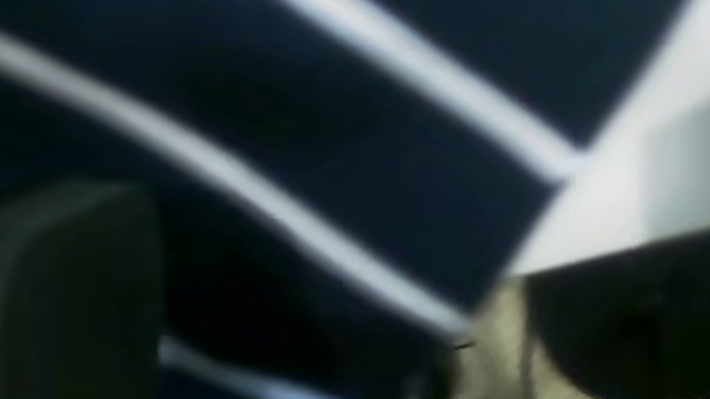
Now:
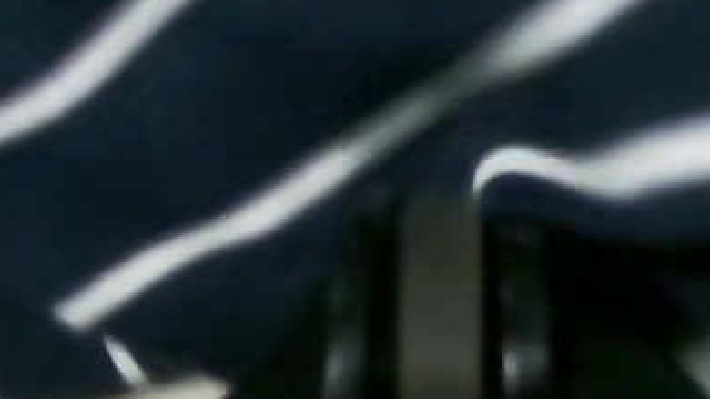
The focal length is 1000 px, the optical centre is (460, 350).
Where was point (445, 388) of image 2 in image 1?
moved
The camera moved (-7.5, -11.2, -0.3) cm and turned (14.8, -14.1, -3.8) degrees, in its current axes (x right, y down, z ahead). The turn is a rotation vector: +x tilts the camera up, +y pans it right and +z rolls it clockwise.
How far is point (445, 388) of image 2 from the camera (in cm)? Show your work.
Match in image 1: it moved, so can't triangulate
Estimated depth ≈ 9.2 cm
